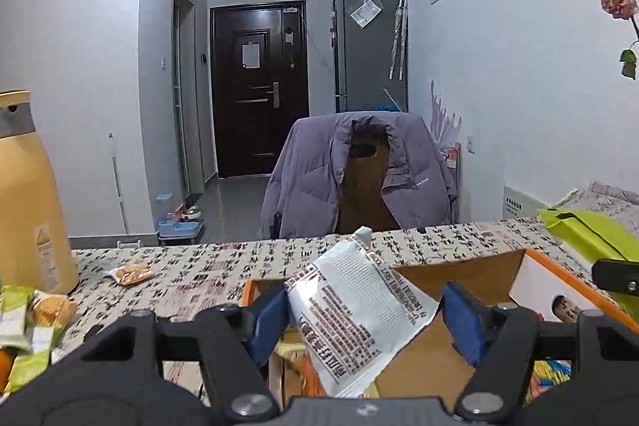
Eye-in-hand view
How wide is the white packet @ (355, 311), for grasping purposes, in centimeters?
Approx. 4.6 cm
Please tell me whether the purple jacket or the white packet @ (355, 311) is farther from the camera.
The purple jacket
What's the depth of the yellow bottle in this frame, in centimeters?
Approx. 41.0 cm
